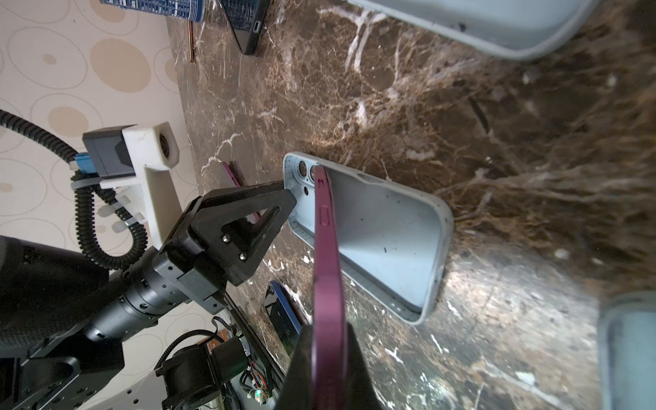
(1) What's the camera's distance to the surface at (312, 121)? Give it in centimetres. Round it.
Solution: 19 centimetres from the camera.
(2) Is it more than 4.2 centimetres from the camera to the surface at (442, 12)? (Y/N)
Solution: Y
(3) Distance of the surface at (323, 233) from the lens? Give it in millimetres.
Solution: The depth is 92 millimetres.
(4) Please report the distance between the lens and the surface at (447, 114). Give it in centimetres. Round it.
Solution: About 11 centimetres from the camera.
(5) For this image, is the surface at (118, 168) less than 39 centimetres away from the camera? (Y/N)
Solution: Y
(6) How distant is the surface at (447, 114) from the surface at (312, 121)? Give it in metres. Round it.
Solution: Just about 0.11 metres.
